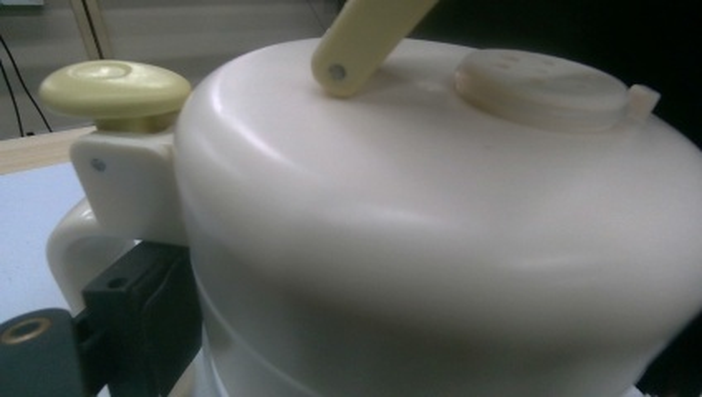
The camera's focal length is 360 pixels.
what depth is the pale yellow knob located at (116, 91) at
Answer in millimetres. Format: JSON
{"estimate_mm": 66}

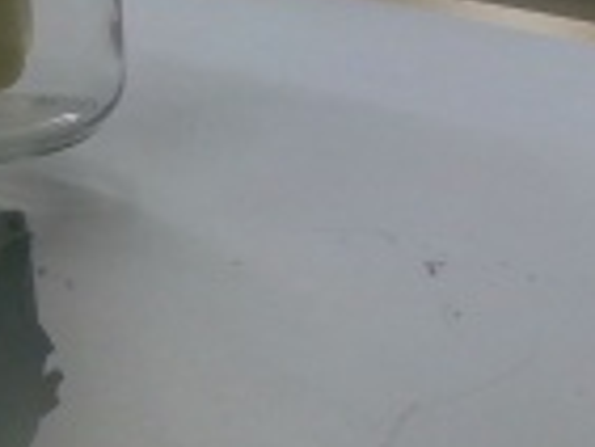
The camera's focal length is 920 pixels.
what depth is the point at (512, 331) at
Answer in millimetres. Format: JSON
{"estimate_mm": 245}

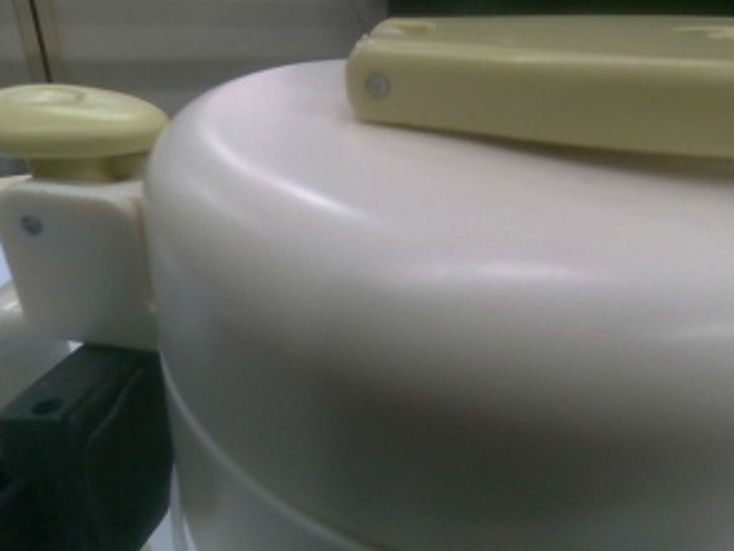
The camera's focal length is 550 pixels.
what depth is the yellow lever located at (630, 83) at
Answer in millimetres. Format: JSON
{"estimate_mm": 54}

